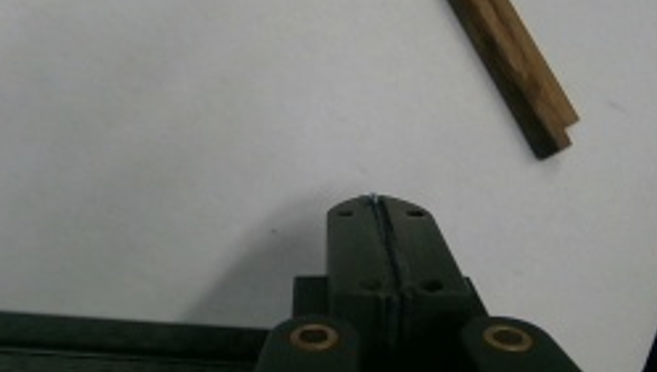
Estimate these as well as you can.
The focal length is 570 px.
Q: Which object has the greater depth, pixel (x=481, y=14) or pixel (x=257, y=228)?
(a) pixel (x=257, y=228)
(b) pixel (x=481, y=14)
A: b
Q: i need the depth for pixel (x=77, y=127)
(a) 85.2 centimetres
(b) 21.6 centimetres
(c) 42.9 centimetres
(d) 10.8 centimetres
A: d
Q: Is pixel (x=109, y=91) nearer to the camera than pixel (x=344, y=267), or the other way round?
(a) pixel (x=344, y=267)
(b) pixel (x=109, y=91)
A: a
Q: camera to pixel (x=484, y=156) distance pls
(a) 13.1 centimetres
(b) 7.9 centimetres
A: a
